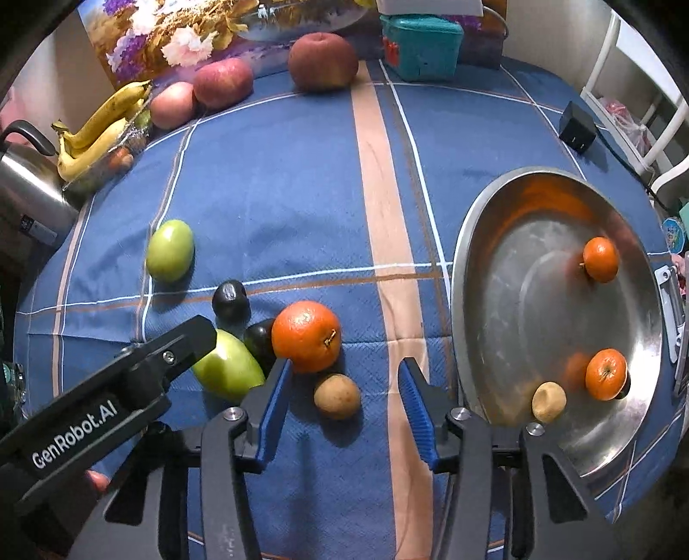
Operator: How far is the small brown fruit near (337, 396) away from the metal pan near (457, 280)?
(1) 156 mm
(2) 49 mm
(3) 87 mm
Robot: 3
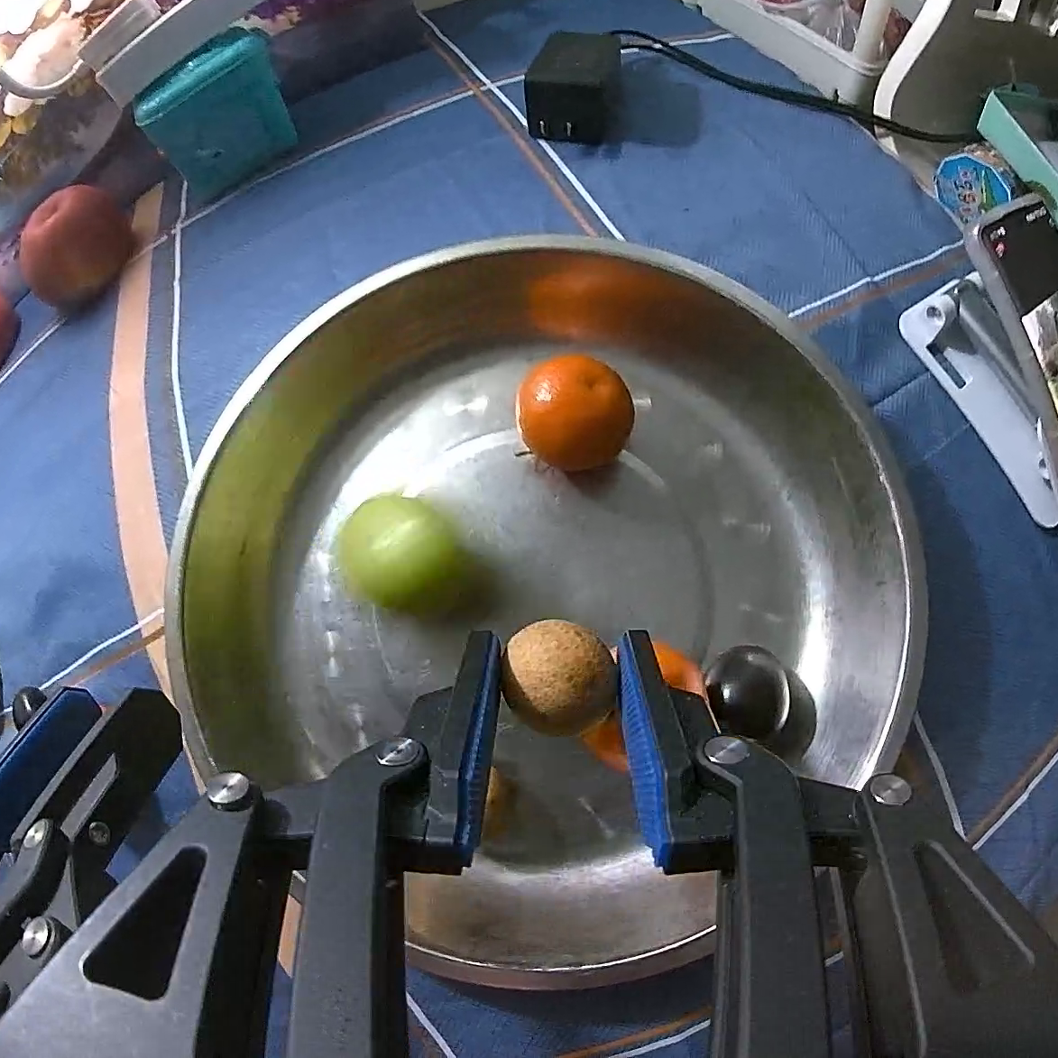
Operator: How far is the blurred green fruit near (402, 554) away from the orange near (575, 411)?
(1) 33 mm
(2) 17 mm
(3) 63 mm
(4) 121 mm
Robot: 3
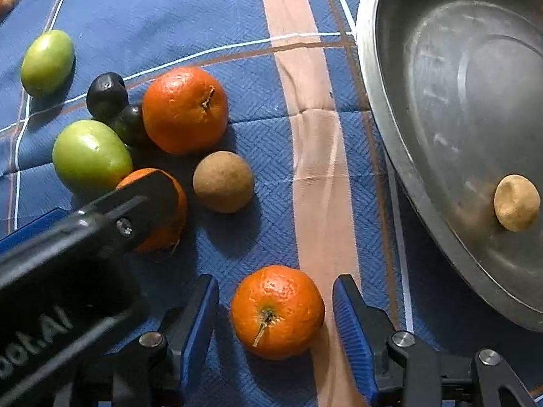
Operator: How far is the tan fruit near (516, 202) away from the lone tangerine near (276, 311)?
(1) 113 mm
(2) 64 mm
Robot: 1
